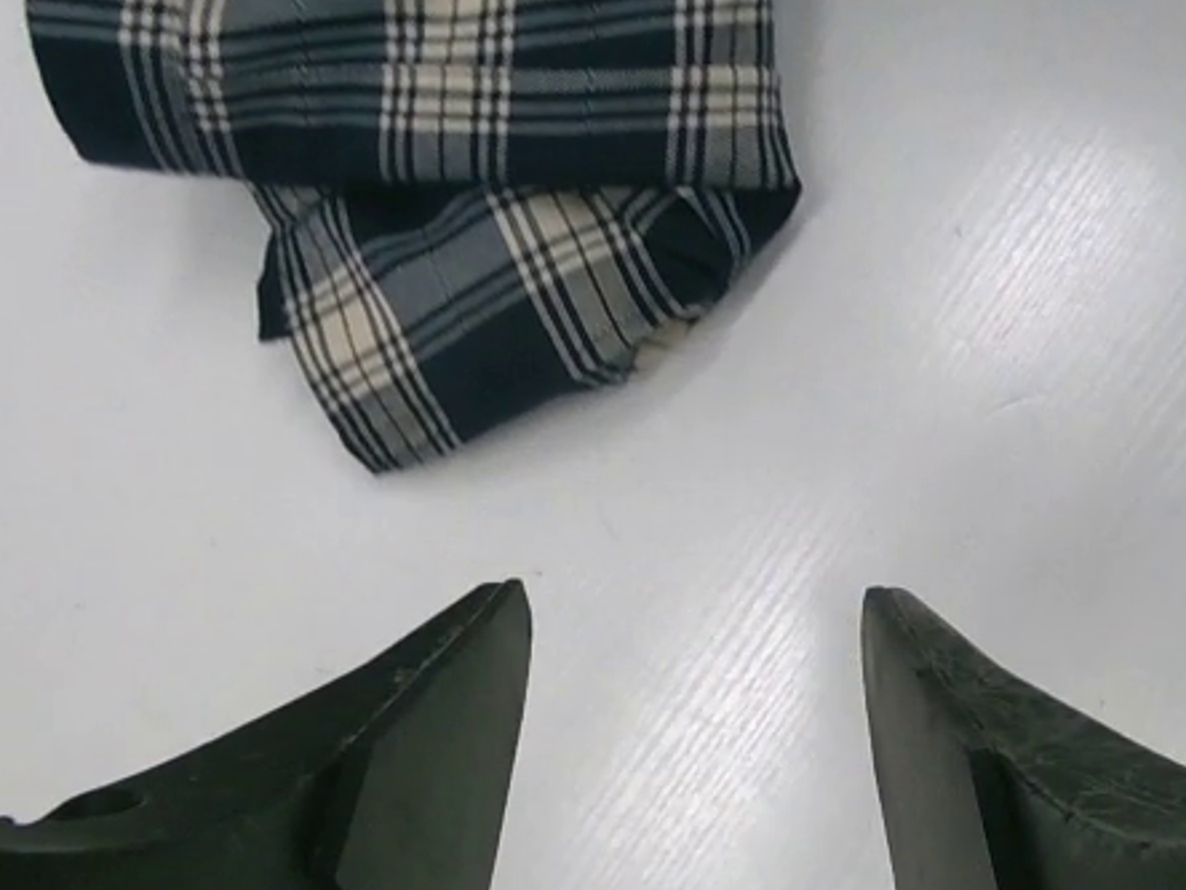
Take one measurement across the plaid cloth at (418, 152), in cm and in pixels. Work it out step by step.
Physical size ≈ 22.3 cm
Opposite edges: (81, 152), (789, 152)
Size in the image = 789 - 81 = 708 px
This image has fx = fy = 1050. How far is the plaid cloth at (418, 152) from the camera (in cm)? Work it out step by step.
Distance = focal length × physical size / size in the image = 1050 × 22.3 / 708 = 33.1 cm
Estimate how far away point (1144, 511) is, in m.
0.31
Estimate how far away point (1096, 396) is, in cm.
31.4
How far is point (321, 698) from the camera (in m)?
0.10
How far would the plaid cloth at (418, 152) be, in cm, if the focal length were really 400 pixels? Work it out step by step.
Distance = focal length × physical size / size in the image = 400 × 22.3 / 708 = 12.6 cm
